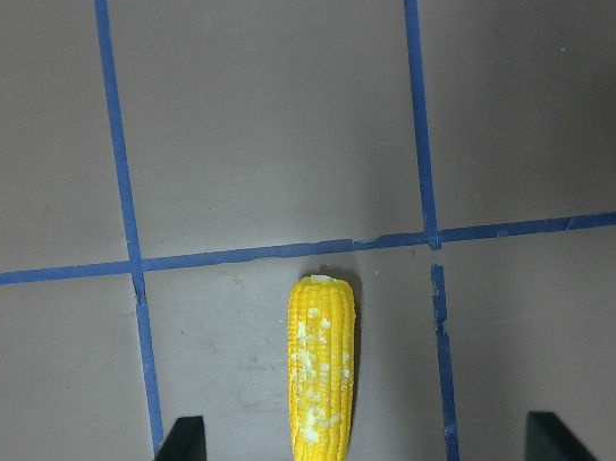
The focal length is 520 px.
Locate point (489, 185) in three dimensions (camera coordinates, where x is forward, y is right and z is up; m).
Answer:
(0.401, 0.140, 0.035)

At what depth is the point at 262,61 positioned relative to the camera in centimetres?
41.1

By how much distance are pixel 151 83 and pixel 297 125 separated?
121mm

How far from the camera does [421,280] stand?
41.1 centimetres

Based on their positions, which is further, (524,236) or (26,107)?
(26,107)

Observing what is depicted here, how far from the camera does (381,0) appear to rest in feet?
1.311

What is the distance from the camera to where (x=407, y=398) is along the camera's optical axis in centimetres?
41.9

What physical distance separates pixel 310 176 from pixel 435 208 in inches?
3.97

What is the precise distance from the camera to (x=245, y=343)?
0.428m

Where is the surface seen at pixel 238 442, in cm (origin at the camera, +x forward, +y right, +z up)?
(43.5, -5.7, -17.6)

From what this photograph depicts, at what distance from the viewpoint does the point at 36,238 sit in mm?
438

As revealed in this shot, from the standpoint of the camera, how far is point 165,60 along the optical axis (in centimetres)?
41.8

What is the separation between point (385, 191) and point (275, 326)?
5.51 inches

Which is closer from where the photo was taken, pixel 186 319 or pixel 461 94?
pixel 461 94

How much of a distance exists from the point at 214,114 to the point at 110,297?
0.566 ft

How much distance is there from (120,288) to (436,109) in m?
0.290

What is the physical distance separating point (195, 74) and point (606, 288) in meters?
0.361

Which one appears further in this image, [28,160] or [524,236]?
[28,160]

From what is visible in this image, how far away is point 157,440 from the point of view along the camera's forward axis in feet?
1.448

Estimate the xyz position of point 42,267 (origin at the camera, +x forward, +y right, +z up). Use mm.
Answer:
(440, -220, -31)

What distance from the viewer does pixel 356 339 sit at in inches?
16.53
